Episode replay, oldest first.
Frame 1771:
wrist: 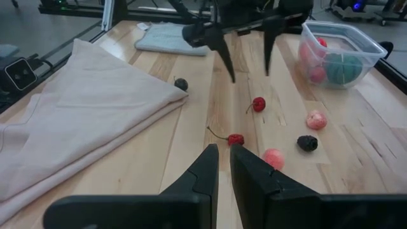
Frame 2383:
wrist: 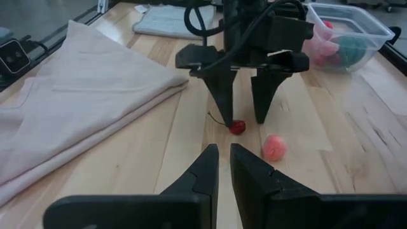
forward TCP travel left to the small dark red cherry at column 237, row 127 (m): 0.156
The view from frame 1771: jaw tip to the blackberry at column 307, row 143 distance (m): 0.218
